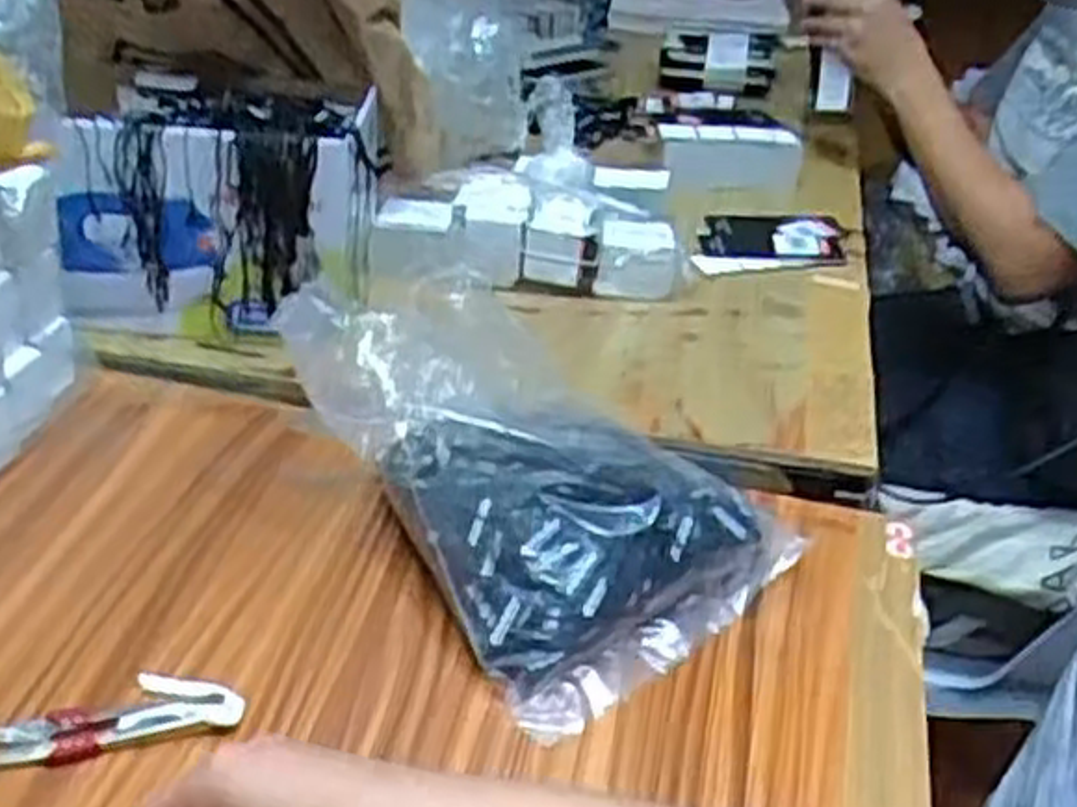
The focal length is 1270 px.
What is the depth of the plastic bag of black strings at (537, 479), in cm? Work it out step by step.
Opposite edges: (307, 285), (596, 720)
Actual size ≈ 27.6 cm
Size in pixels = √((596 - 307)² + (720 - 285)²) = 522 px
Distance from the camera = focal length · actual size / size in pixels = 1270 · 27.6 / 522 = 67.1 cm
